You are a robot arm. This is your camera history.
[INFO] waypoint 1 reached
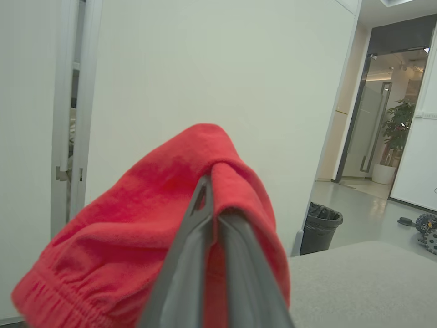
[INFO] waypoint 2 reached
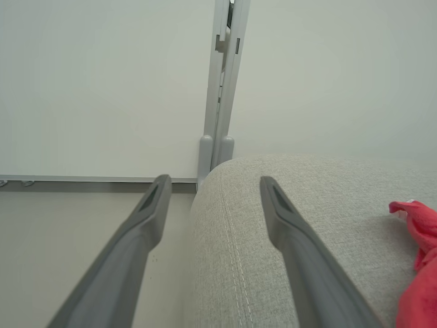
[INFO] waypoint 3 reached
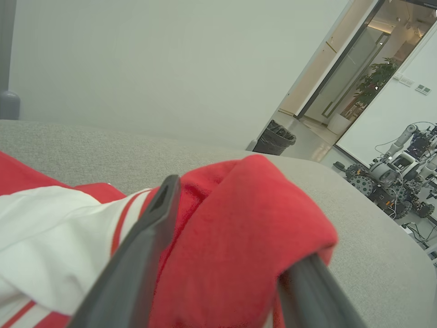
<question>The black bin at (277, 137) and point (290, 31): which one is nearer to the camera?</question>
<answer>point (290, 31)</answer>
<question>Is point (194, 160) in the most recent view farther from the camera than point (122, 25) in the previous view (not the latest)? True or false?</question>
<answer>false</answer>
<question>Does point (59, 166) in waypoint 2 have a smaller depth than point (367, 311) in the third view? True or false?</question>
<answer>false</answer>
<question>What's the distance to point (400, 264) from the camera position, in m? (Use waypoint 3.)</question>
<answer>about 0.48 m</answer>
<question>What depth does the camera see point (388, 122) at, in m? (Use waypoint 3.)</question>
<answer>about 3.11 m</answer>
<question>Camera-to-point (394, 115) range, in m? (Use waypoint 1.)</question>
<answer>about 3.74 m</answer>
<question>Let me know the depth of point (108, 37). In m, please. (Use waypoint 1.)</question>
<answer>about 0.53 m</answer>
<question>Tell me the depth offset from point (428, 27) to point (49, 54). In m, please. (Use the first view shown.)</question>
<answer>about -2.64 m</answer>
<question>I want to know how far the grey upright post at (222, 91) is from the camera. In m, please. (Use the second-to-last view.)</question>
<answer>about 0.61 m</answer>
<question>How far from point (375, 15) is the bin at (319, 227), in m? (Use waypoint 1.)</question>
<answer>about 3.92 m</answer>
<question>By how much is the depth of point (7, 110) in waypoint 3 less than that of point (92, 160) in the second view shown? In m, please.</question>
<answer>0.16 m</answer>
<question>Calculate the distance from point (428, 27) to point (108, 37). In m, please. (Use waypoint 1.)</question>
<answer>about 4.45 m</answer>
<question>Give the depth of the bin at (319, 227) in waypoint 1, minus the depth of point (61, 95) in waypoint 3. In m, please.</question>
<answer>0.58 m</answer>
